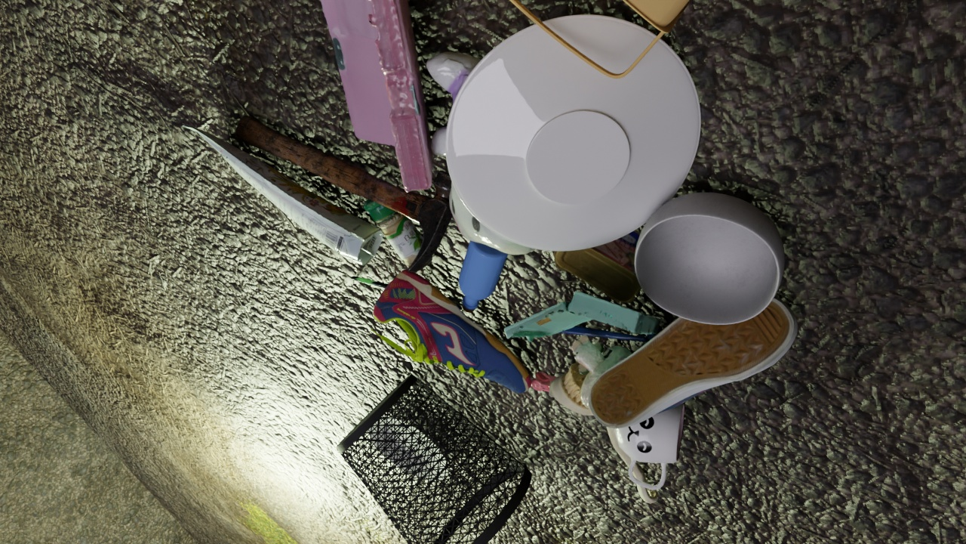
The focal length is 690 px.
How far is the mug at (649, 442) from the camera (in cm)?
84.5
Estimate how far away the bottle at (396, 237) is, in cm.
88.0
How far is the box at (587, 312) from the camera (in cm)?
72.4
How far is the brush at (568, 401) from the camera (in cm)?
92.9
